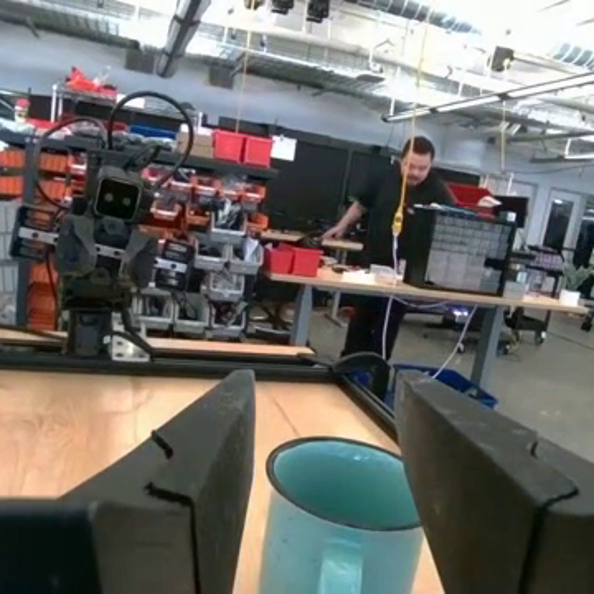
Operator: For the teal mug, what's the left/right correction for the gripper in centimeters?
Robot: 2.9 cm to the right
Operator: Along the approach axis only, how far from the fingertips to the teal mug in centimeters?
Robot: 13.2 cm
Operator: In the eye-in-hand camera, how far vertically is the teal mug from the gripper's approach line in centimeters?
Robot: 16.6 cm down
